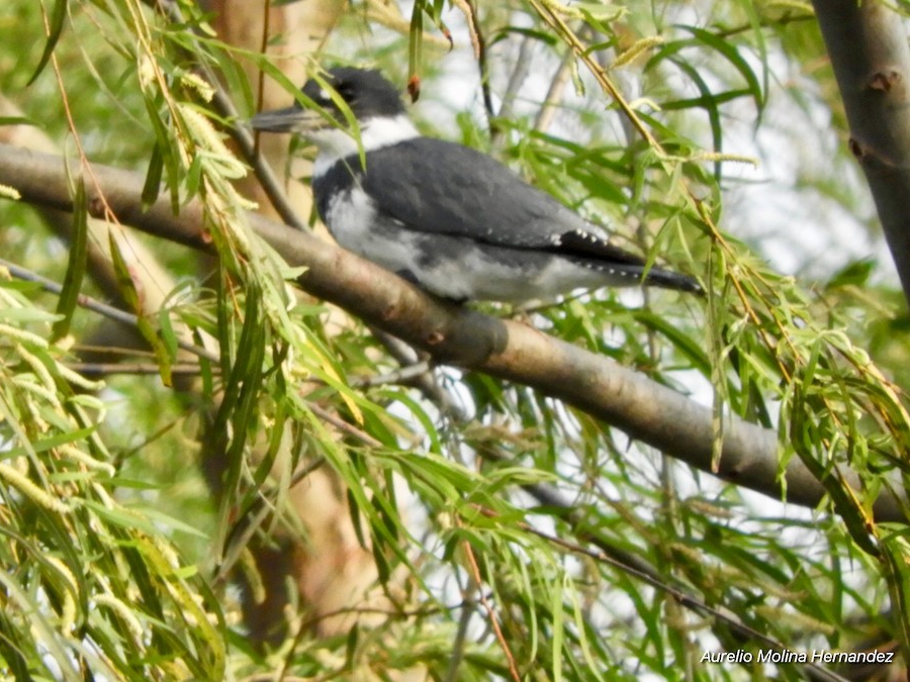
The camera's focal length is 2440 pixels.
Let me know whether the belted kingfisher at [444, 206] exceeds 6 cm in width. yep
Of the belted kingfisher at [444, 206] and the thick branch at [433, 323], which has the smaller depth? thick branch
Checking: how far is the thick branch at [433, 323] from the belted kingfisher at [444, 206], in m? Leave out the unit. 0.364
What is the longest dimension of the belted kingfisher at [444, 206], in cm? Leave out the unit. 33.6
